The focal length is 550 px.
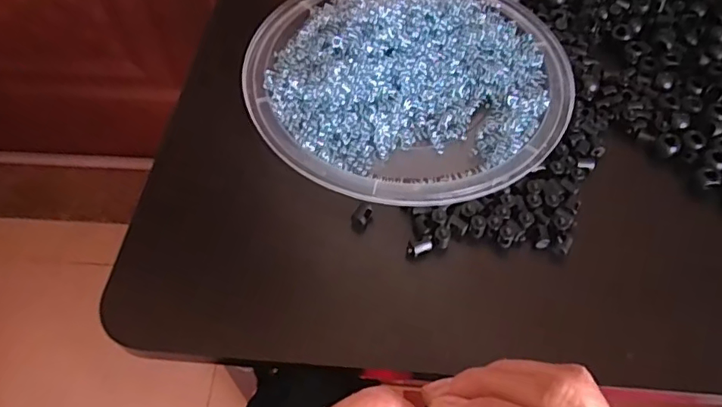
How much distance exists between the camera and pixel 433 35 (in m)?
0.404

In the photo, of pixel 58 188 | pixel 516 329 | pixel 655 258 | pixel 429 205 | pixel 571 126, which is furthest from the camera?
pixel 58 188

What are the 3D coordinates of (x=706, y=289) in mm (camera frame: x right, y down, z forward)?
(315, 78, 490)

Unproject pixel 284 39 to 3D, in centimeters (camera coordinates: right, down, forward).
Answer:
(-6.0, -12.9, 43.2)

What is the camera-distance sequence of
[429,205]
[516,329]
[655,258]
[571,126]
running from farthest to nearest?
[516,329] → [655,258] → [571,126] → [429,205]

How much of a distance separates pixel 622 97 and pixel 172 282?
42.5cm

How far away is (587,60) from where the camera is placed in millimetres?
423

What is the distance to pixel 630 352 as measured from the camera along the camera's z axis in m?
0.523

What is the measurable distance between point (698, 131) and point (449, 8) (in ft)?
0.660

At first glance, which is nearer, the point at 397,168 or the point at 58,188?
the point at 397,168

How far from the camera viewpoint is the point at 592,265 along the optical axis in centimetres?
56.3

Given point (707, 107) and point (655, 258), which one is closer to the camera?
point (707, 107)

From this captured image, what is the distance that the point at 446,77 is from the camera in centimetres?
39.8

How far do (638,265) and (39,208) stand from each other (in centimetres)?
124.3

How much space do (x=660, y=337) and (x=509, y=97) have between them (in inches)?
11.40

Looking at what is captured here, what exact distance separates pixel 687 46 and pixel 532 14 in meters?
0.124

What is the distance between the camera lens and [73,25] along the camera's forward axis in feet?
3.295

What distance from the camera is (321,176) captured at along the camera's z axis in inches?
13.92

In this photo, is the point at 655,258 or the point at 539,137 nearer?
the point at 539,137

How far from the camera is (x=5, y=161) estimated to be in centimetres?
129.4

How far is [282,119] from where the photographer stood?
38.2cm

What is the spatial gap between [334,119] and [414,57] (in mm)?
76

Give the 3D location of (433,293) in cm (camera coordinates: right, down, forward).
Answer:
(8.2, 10.2, 62.2)
